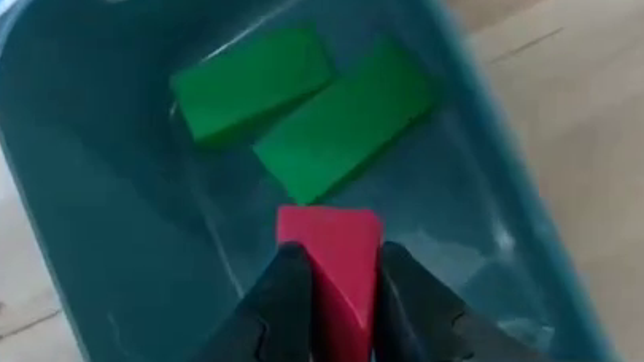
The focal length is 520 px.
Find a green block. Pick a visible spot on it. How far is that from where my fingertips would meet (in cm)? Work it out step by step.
Where the fingertips would meet: at (335, 272), depth ~ 11.0 cm
Green block: at (350, 121), depth ~ 19.9 cm
Forward = object depth - fingertip depth = 19.9 - 11.0 = 8.9 cm
Right of the fingertips ~ 1.4 cm
Down from the fingertips ~ -4.3 cm
Straight-line distance = sqrt(forward**2 + right**2 + down**2) = sqrt(8.9**2 + 1.4**2 + (-4.3)**2) = 10.0 cm
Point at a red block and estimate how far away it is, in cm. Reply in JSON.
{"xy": [339, 234], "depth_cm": 9.8}
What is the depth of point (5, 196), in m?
0.303
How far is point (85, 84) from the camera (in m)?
0.192
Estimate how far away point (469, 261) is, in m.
0.194
